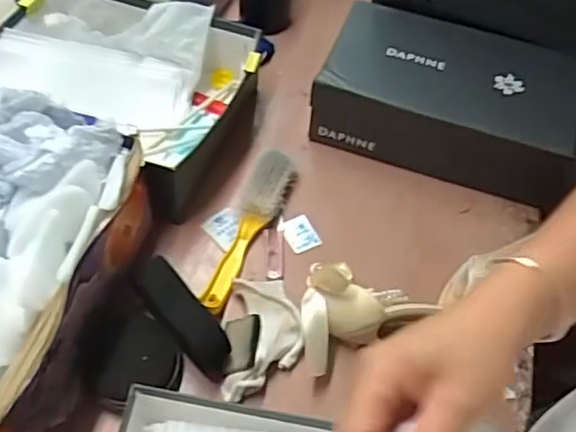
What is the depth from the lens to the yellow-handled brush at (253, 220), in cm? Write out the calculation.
Opposite edges: (282, 153), (210, 312)
Physical size across the line of sight ≈ 19.8 cm
Size in pixels = √((282 − 210)² + (312 − 153)²) = 175 px
Focal length ≈ 610 px
Distance from the camera = focal length × physical size / size in pixels = 610 × 19.8 / 175 = 69.0 cm
